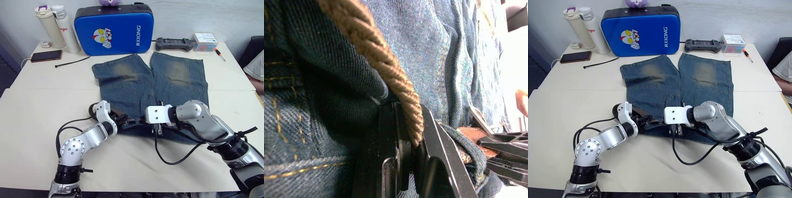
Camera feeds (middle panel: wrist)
depth to the braided belt at (387, 69):
2 in
more remote of the point at (405, 140) and the point at (458, 62):
the point at (458, 62)
the point at (338, 84) distance from viewpoint:
3 in
